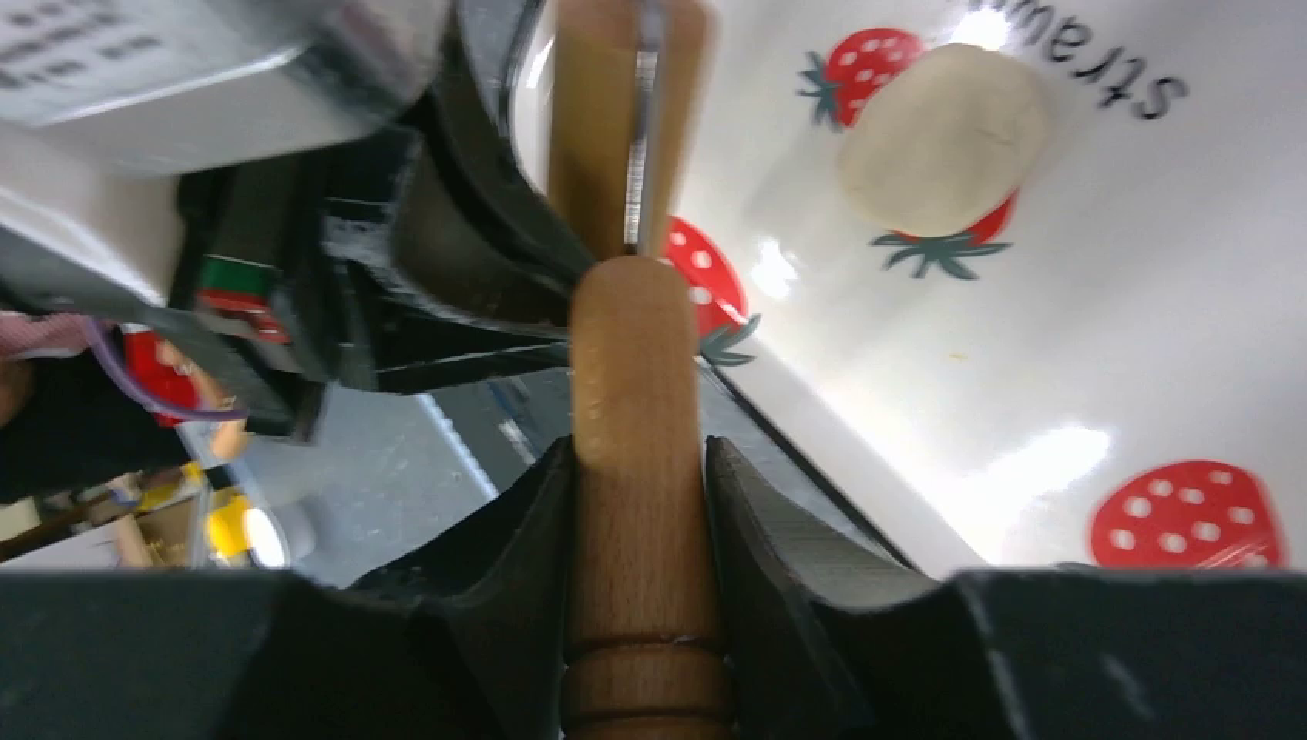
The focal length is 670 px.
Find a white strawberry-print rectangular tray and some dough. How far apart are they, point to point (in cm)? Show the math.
White strawberry-print rectangular tray: at (1027, 373), depth ≈ 22.0 cm
Dough: at (950, 131), depth ≈ 21.3 cm
Offset in the image plane ≈ 8.3 cm
Depth offset = 22.0 - 21.3 = 0.7 cm
Distance = √(offset in the image plane² + depth offset²) = √(8.3² + 0.7²) = 8.3 cm
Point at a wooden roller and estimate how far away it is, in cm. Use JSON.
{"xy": [646, 689], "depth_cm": 10.1}
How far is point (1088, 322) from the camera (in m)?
0.206
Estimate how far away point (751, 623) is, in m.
0.094
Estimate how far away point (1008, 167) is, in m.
0.203
